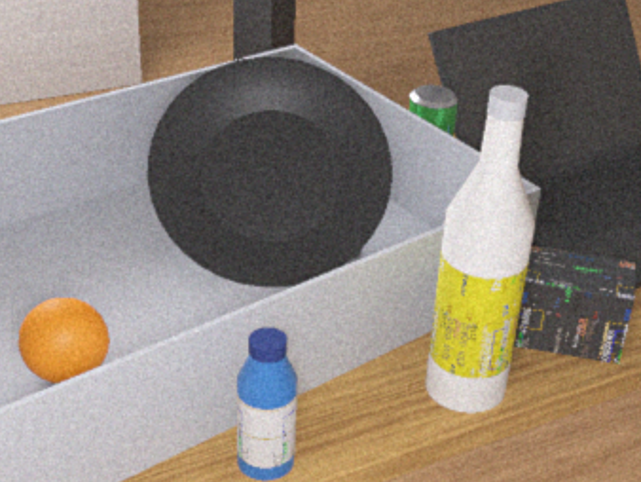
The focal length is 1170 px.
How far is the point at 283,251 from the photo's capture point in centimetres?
122.5

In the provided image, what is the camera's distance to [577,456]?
6.797 ft

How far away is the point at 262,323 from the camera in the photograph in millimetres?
990

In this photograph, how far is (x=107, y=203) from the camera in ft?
4.339

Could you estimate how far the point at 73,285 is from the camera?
1.191 metres

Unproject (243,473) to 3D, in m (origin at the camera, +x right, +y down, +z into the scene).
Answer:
(-0.064, 0.194, 0.980)

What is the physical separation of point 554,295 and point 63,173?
54.4 centimetres

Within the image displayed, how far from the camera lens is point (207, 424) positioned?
39.55 inches

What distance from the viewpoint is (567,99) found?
1434 mm

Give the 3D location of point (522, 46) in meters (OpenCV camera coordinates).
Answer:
(0.242, -0.233, 1.400)

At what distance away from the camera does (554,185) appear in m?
1.391

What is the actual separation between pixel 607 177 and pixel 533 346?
364mm
